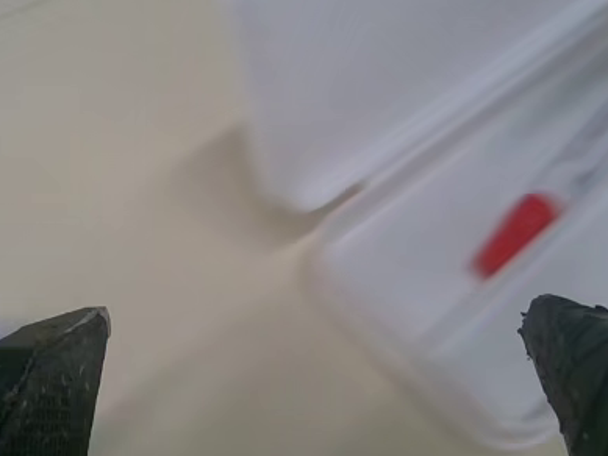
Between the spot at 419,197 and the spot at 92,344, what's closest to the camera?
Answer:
That would be the spot at 92,344.
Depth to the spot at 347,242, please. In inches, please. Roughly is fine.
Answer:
8 in, roughly.
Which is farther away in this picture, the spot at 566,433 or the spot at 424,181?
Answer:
I'd go with the spot at 424,181.
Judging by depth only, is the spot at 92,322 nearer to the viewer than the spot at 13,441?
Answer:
no
